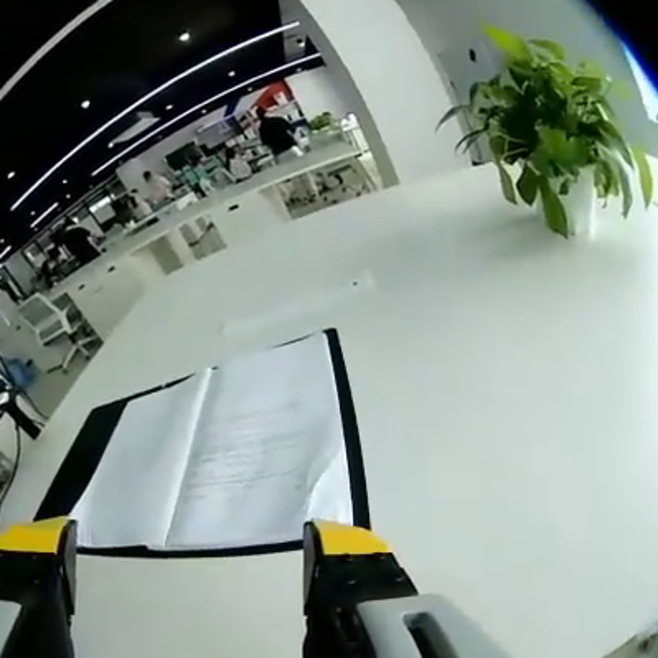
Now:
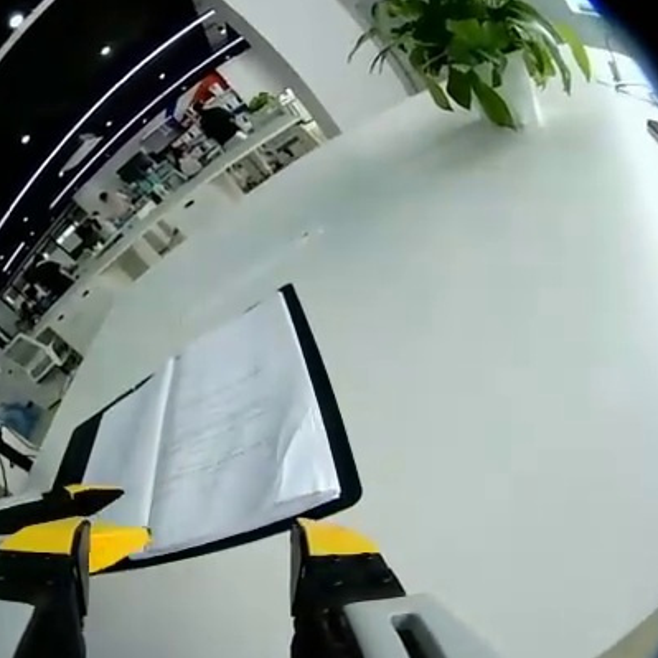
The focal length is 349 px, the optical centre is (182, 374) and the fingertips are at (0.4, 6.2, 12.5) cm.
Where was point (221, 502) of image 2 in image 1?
[248, 516]
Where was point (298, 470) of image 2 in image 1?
[322, 503]
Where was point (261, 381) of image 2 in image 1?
[297, 415]
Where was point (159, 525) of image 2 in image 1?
[183, 524]
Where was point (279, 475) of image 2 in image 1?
[305, 504]
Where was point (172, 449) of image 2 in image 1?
[203, 457]
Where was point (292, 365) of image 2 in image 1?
[328, 407]
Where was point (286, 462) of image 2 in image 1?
[313, 494]
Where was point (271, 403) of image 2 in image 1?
[304, 437]
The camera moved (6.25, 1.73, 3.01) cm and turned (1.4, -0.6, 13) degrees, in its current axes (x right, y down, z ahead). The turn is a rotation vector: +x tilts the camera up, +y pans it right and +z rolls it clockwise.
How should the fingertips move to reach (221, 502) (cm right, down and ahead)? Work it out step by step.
Match in image 1: (248, 516)
Lens distortion: too large to triangulate
Depth by eye ≈ 27.2 cm
Right of the camera ≈ 3.2 cm
Down from the camera ≈ 10.5 cm
From the fingertips = (right, down, depth) - fingertips = (3.2, 10.5, 27.2) - (0.4, 6.2, 12.5) = (2.8, 4.3, 14.7) cm
Between the fingers? no
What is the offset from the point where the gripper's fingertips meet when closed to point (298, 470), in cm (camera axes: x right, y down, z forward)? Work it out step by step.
Match in image 1: (322, 503)
Lens distortion: too large to triangulate
Depth by eye ≈ 23.5 cm
Right of the camera ≈ 8.3 cm
Down from the camera ≈ 6.9 cm
From the fingertips = (right, down, depth) - fingertips = (8.3, 6.9, 23.5) - (0.4, 6.2, 12.5) = (7.9, 0.7, 11.0) cm
Between the fingers? no
